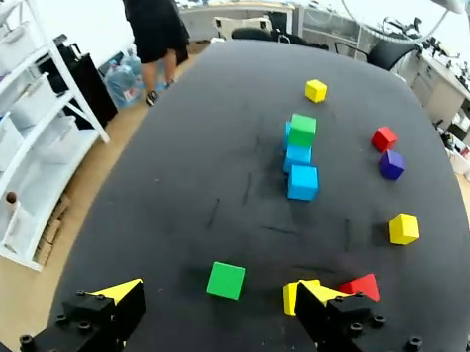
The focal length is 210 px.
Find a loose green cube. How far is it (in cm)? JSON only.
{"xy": [226, 280], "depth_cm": 17.8}
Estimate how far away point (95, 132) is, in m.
1.28
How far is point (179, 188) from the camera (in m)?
0.27
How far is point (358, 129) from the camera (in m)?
0.29
